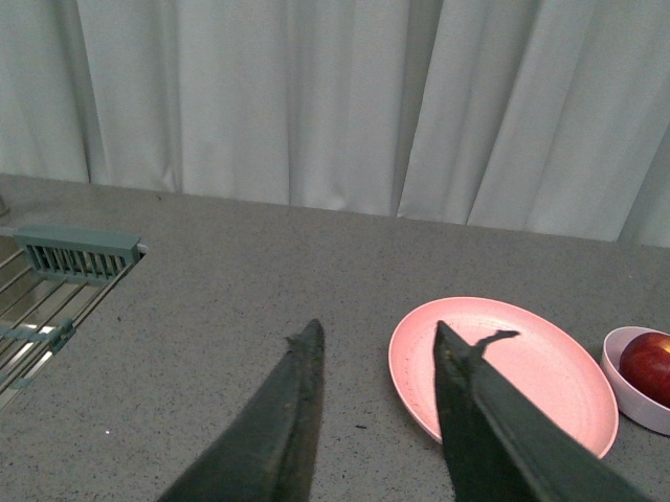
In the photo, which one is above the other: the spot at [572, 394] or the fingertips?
the fingertips
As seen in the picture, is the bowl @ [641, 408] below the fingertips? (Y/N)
Y
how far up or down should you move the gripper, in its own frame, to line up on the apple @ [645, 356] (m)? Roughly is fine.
down 0.22 metres
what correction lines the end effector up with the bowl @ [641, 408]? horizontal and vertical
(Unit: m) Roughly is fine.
right 0.29 metres and down 0.27 metres
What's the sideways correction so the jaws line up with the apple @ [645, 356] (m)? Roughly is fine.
right 0.30 metres
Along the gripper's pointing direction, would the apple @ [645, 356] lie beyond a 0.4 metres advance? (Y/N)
N
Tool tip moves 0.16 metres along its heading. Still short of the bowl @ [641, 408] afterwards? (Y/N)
Y
